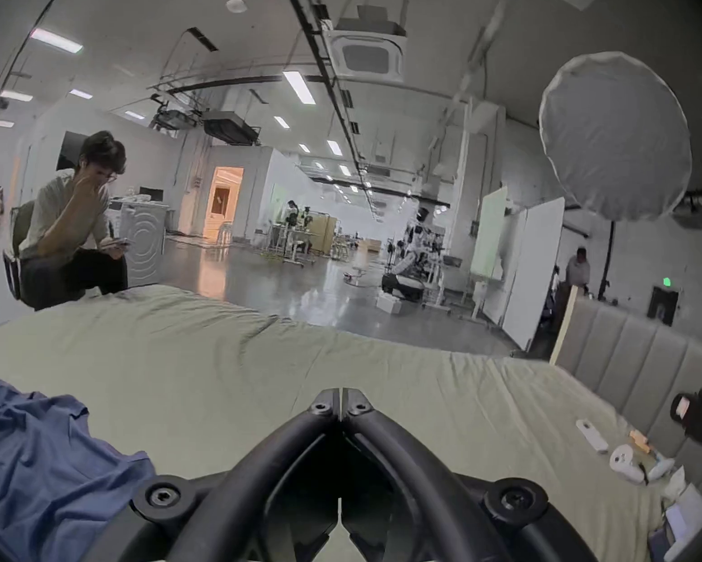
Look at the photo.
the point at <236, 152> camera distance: 648.2cm
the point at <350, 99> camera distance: 595.2cm
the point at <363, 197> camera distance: 720.7cm
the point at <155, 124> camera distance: 481.1cm
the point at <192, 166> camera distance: 596.8cm
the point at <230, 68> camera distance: 412.9cm
